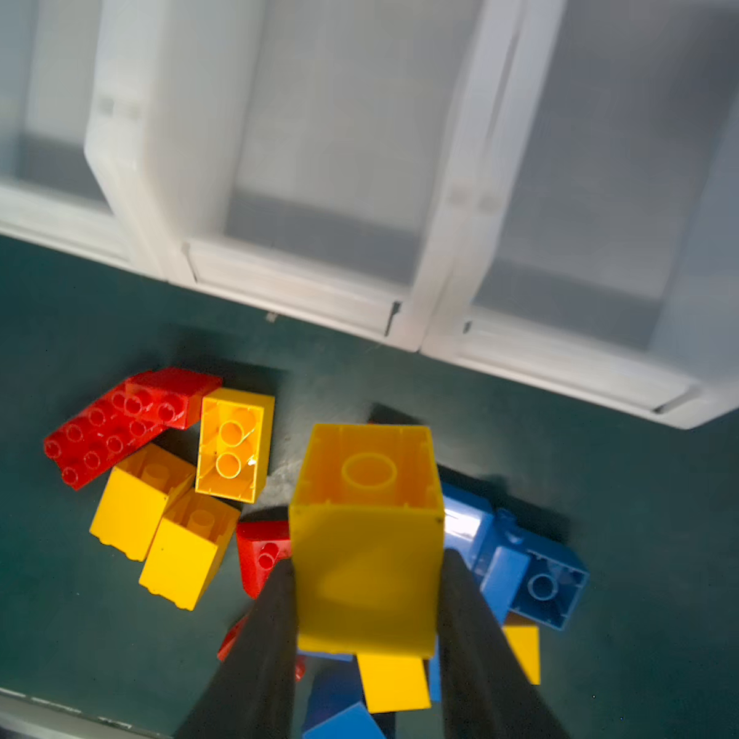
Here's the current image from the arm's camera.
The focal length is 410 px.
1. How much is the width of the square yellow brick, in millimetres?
31
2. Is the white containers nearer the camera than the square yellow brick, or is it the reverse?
square yellow brick
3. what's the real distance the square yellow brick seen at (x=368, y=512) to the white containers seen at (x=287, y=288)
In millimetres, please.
118
